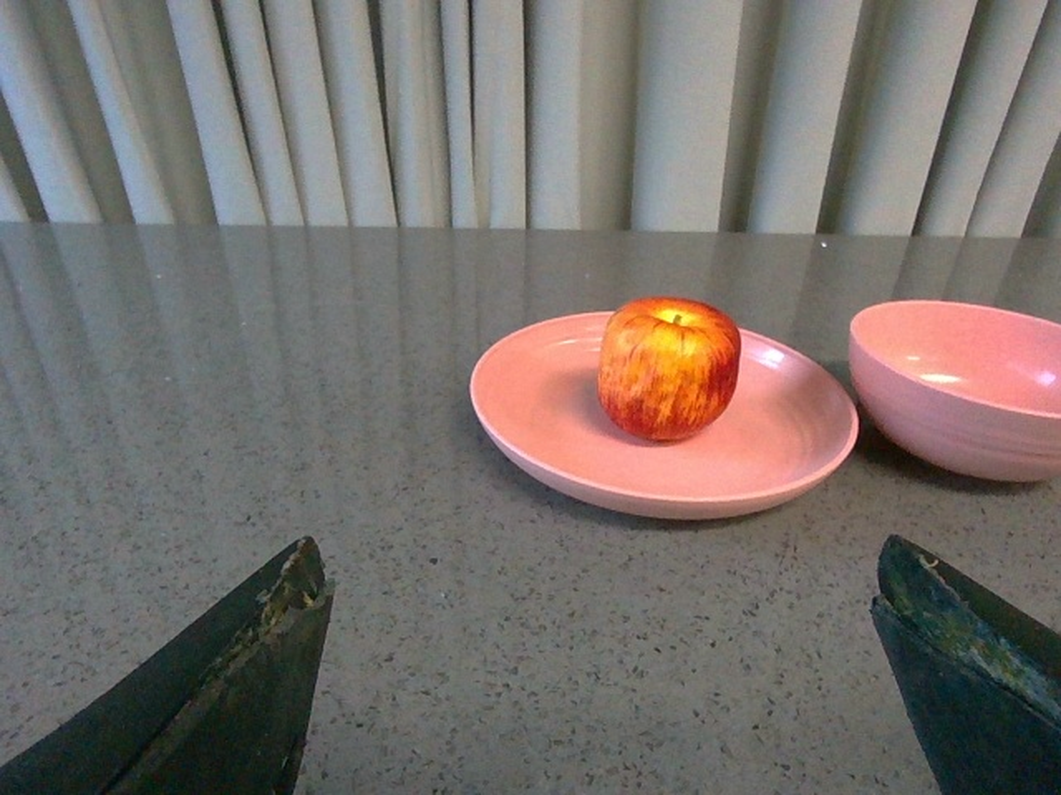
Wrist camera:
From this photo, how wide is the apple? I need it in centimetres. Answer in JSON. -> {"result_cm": 7}
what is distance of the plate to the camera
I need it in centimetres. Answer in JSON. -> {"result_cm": 33}
